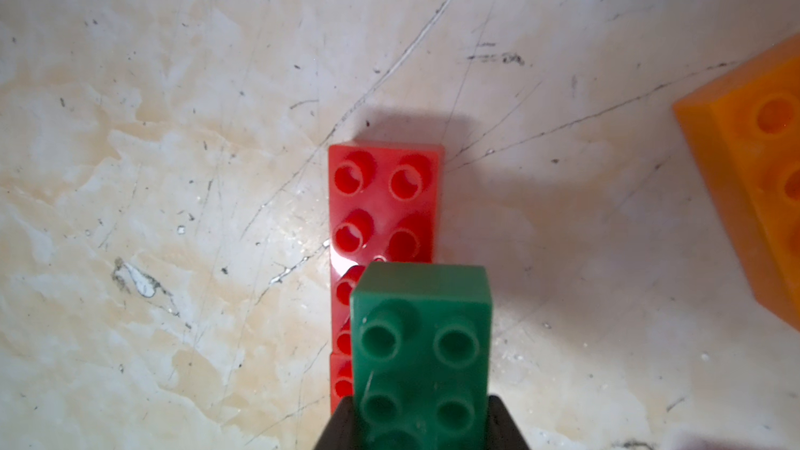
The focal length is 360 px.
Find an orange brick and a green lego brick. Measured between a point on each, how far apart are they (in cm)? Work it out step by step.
Orange brick: at (799, 134), depth ≈ 8.4 cm
Green lego brick: at (421, 308), depth ≈ 8.2 cm
Difference in the image plane ≈ 9.6 cm
Depth difference = 8.4 - 8.2 = 0.2 cm
Distance = sqrt(difference in the image plane^2 + depth difference^2) = sqrt(9.6^2 + 0.2^2) = 9.6 cm
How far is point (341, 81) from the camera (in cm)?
11.9
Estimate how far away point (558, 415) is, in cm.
13.4
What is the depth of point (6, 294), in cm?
17.1
